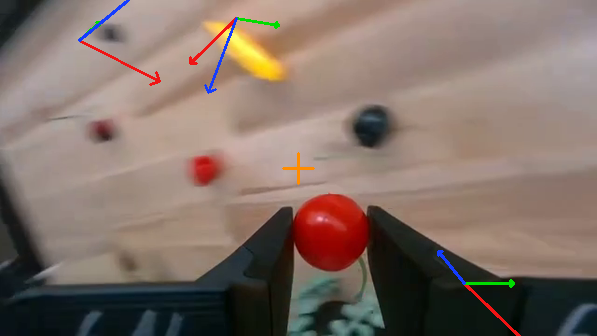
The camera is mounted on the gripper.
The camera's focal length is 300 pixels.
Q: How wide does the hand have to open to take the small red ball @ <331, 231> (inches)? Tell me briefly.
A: Maybe 1.0 inches.
